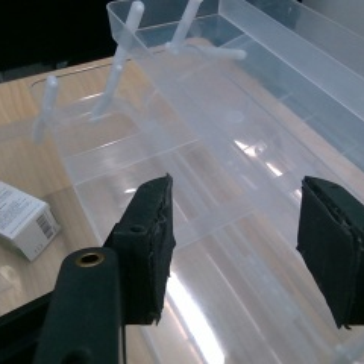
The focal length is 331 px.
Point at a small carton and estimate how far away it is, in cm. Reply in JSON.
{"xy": [17, 219], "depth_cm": 29.5}
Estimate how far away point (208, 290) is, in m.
0.310
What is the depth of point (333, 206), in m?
0.085
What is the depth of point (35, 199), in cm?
31.0
